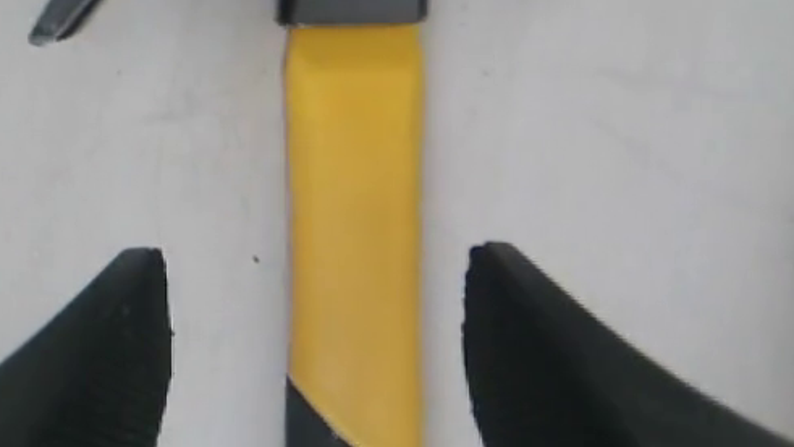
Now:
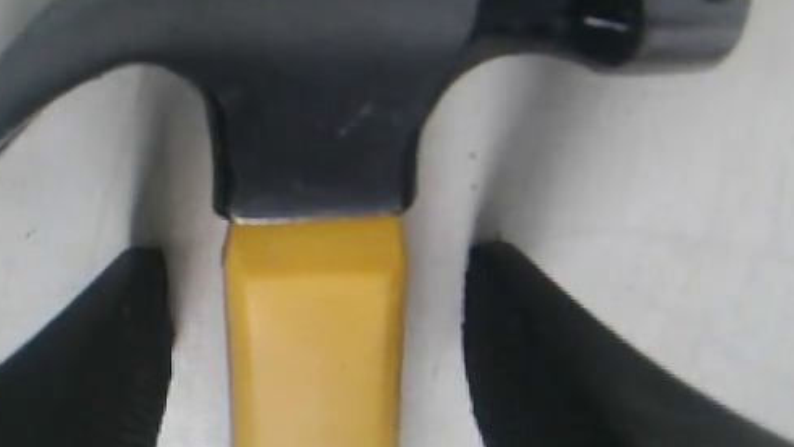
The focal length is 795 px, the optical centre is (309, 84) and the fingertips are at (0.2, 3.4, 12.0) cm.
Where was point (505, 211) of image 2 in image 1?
[491, 51]
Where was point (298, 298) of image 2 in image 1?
[344, 87]
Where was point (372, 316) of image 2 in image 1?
[399, 101]
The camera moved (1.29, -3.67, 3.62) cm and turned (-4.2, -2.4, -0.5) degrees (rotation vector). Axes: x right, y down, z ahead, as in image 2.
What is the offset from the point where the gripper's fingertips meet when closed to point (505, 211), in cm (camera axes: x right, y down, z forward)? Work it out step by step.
Match in image 1: (491, 51)
Lens distortion: small
With the camera's turn undone = (491, 51) rotated by (4.2, 2.4, 0.5) degrees = (528, -7)
Disparity in y = -7 - 211 = -218 px
Pixels from centre = -7 - 84 = -91 px
Depth = (focal length * move down - pixels from centre * move ahead) / disparity = (795 * (-3.67) - (-91) * 3.62) / (-218) = (-2917.65 - (-329.42)) / (-218) = -2588.23 / (-218) = 11.9 cm
Right of the camera = (x - centre x) * depth / focal length = (505 - 309) * 11.9 / 795 = 2.9 cm
Down from the camera = (y - centre y) * depth / focal length = (211 - 84) * 11.9 / 795 = 1.9 cm
From the fingertips = (right, down, depth) - fingertips = (2.9, 1.9, 11.9) - (0.2, 3.4, 12.0) = (2.7, -1.5, -0.1) cm
Between the fingers? maybe
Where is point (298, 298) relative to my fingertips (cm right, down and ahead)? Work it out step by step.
Match in image 1: (344, 87)
Lens distortion: small
With the camera's turn undone = (344, 87) rotated by (4.2, 2.4, 0.5) degrees = (378, 29)
Disparity in y = 29 - 298 = -269 px
Pixels from centre = 29 - 84 = -55 px
Depth = (focal length * move down - pixels from centre * move ahead) / disparity = (795 * (-3.67) - (-55) * 3.62) / (-269) = (-2917.65 - (-199.1)) / (-269) = -2718.55 / (-269) = 10.1 cm
Right of the camera = (x - centre x) * depth / focal length = (298 - 309) * 10.1 / 795 = -0.1 cm
Down from the camera = (y - centre y) * depth / focal length = (298 - 84) * 10.1 / 795 = 2.7 cm
From the fingertips = (right, down, depth) - fingertips = (-0.1, 2.7, 10.1) - (0.2, 3.4, 12.0) = (-0.3, -0.7, -1.9) cm
Between the fingers? maybe
